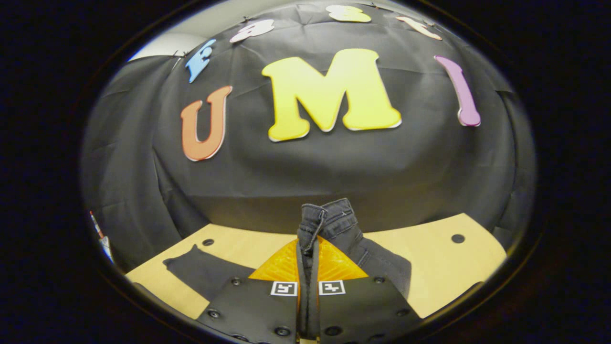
Query: What distance separates the spot at 263,185 from the camera?
Result: 0.451 m
Query: Need depth of the spot at 381,139 from the camera.
Result: 0.351 m
Query: At what distance from the camera does the spot at 232,119 appear?
Result: 0.435 m
Query: Going by depth from the camera, is the spot at 256,184 the nearer one relative to the spot at 296,126?
Result: no
Query: If you stretched a string from the spot at 296,126 straight to the spot at 263,185, how long would it be?
Result: 0.219 m
Query: Compute the depth of the spot at 240,134 in camera coordinates.
Result: 0.436 m
